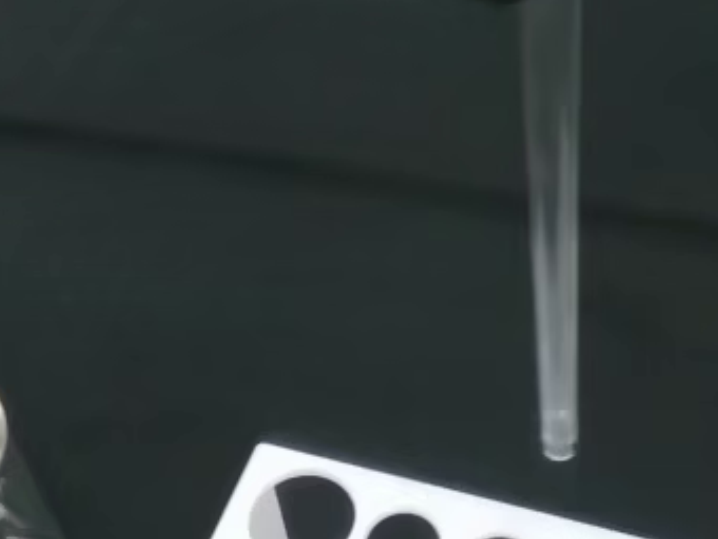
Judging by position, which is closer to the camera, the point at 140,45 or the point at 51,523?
the point at 51,523

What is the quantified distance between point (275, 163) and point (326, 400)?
0.140 meters

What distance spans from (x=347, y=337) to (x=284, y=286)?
0.133ft

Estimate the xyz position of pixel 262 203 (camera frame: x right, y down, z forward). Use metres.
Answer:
(-0.044, -0.030, 0.595)

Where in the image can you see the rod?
(554,227)

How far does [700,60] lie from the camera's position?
0.632 metres

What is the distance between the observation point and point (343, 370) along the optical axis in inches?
20.78

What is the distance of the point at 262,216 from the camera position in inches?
23.17

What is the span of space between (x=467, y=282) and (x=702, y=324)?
0.327 feet

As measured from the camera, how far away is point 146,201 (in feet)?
1.973

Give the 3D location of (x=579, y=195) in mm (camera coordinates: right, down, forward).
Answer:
(100, -34, 579)

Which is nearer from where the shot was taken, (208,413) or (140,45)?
(208,413)

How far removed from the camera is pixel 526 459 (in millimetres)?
492

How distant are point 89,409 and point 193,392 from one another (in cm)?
4.1

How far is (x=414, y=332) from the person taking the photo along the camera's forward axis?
53.7 centimetres

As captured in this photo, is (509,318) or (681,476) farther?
(509,318)

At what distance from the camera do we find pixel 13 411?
20.92 inches

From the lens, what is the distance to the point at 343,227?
58.0 cm
